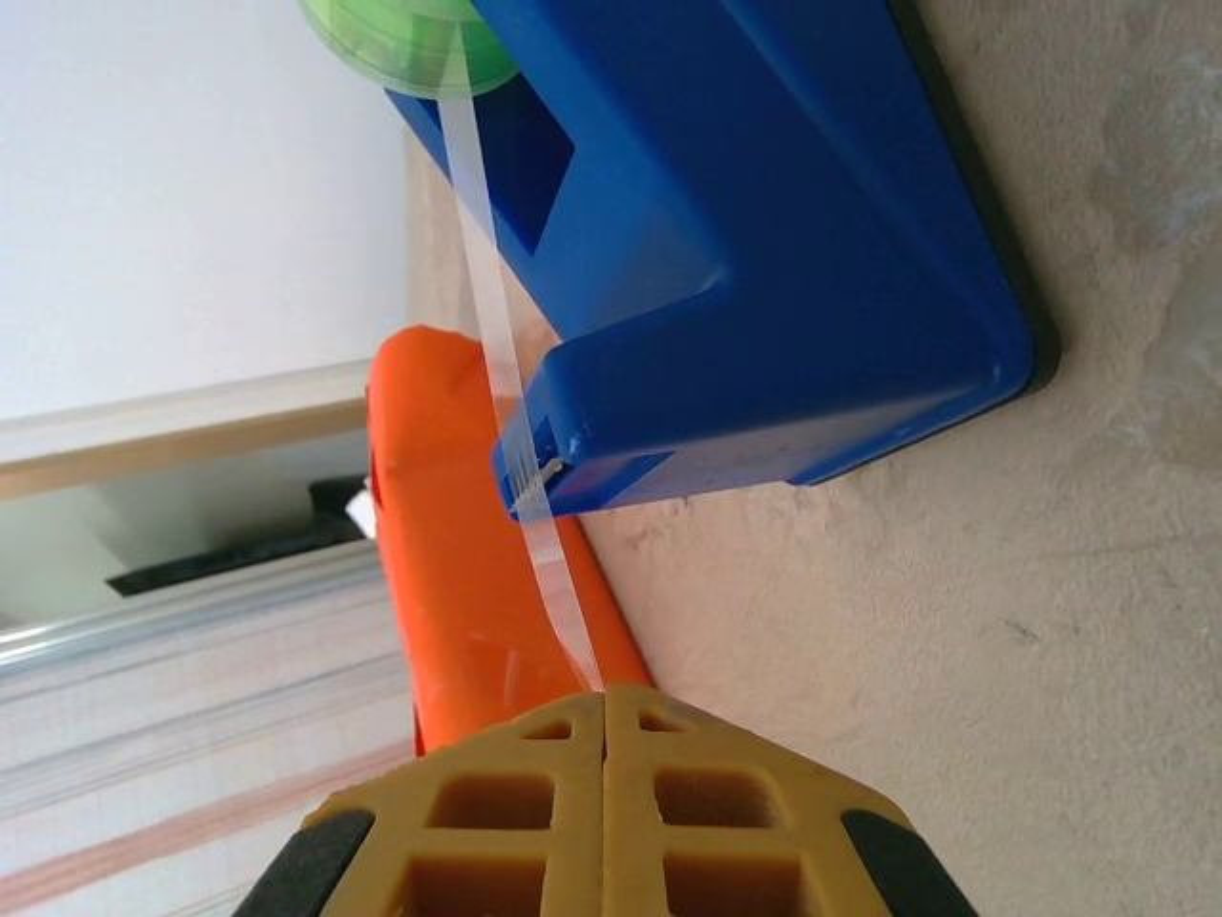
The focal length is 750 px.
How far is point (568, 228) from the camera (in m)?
0.113
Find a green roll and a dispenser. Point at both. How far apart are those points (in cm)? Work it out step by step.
Green roll: pixel (392, 39), depth ≈ 11.1 cm
Dispenser: pixel (764, 249), depth ≈ 9.1 cm
Offset across the image ≈ 6.3 cm
Depth offset = 11.1 − 9.1 = 2.0 cm
Total distance = √(offset across the image² + depth offset²) = √(6.3² + 2.0²) = 6.6 cm
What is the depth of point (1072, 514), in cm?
10.4
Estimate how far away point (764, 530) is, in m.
0.179
